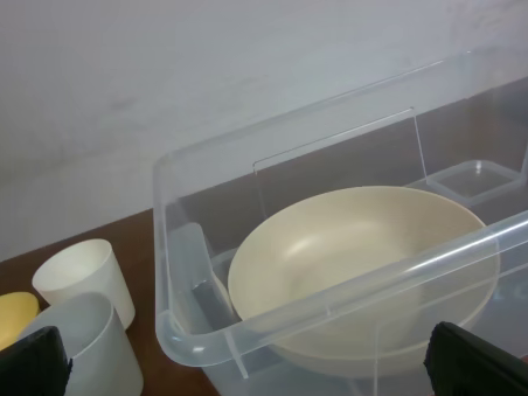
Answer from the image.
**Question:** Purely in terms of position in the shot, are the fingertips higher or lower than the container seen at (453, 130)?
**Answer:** Lower.

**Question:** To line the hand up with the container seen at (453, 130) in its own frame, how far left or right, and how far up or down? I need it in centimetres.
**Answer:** 23.7 centimetres right / 3.7 centimetres down.

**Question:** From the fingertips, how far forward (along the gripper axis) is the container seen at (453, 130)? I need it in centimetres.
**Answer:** ~36.9 centimetres.

